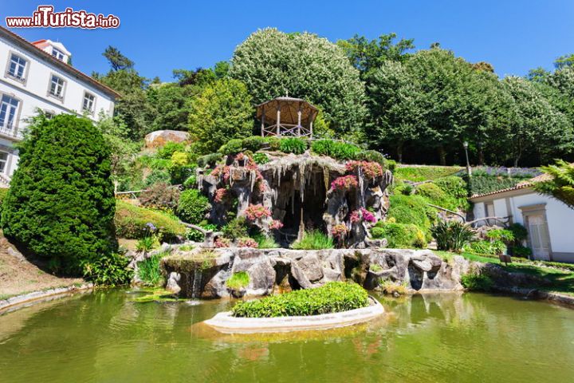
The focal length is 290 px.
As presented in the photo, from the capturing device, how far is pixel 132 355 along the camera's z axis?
5238 millimetres

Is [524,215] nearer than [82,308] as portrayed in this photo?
No

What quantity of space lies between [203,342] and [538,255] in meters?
22.1

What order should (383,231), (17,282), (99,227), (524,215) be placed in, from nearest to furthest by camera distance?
(17,282)
(99,227)
(383,231)
(524,215)

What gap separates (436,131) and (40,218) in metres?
33.1

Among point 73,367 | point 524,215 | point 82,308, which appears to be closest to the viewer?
point 73,367

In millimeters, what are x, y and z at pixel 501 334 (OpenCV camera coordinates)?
(4842, 3225, 6570)

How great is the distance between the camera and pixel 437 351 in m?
5.52

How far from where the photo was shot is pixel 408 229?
16328mm

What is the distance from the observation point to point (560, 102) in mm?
34469

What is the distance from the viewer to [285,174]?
18250mm

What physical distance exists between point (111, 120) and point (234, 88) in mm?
11014

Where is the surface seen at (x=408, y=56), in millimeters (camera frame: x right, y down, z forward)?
(17255, -19179, 41375)

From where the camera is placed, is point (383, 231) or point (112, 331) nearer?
point (112, 331)

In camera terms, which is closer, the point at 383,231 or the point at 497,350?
the point at 497,350

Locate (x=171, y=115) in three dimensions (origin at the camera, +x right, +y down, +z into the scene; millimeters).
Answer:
(-15597, -10308, 39469)

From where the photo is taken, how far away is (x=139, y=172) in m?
26.1

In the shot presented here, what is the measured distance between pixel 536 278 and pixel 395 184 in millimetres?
13987

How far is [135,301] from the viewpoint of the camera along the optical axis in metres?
9.73

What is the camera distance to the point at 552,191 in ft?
38.2

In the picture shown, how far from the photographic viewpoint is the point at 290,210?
74.4 feet

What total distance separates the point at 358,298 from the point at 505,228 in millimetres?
18216

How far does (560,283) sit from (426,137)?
75.8ft
